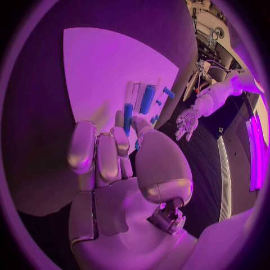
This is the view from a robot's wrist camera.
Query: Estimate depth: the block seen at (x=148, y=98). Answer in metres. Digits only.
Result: 0.169
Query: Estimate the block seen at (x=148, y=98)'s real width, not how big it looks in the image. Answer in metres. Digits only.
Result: 0.025
